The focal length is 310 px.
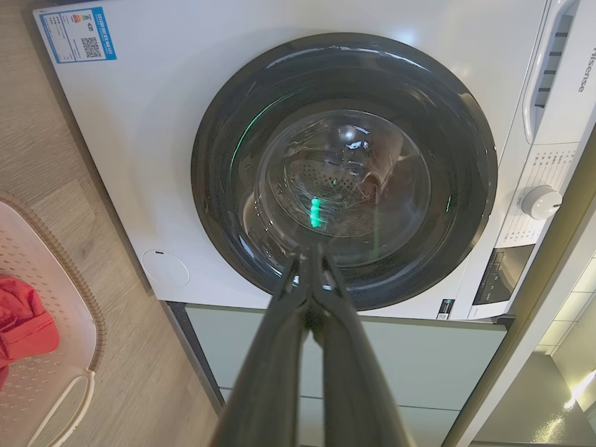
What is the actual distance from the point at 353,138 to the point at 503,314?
0.510 metres

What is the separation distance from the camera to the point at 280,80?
0.397 meters

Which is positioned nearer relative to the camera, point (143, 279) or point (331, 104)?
point (331, 104)

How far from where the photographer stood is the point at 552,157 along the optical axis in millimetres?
398

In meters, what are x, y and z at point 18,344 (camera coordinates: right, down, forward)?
(-0.348, 0.151, 0.387)

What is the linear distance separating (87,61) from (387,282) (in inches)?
23.92

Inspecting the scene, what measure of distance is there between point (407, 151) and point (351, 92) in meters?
0.125

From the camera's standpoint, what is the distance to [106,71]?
460 millimetres

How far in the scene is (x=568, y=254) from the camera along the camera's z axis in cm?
46.0

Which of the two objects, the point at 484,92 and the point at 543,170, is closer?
the point at 484,92

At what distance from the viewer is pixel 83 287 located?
0.404 metres

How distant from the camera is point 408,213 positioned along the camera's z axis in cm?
51.1

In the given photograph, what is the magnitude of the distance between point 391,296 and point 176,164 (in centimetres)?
45.4

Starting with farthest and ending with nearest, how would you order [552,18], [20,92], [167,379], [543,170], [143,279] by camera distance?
[167,379], [143,279], [20,92], [543,170], [552,18]

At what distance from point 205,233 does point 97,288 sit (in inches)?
9.66

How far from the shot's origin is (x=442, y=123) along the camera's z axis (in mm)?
386

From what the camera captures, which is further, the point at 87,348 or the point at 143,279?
the point at 143,279

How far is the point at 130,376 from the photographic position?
726mm

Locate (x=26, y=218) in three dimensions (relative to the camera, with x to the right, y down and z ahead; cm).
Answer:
(-29.9, -0.5, 34.3)

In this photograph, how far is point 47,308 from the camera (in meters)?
0.426

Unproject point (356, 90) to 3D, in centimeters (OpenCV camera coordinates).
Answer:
(7.8, -17.7, 39.5)

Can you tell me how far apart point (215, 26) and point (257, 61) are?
7.7 centimetres

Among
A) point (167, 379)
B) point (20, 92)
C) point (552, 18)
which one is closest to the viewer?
point (552, 18)
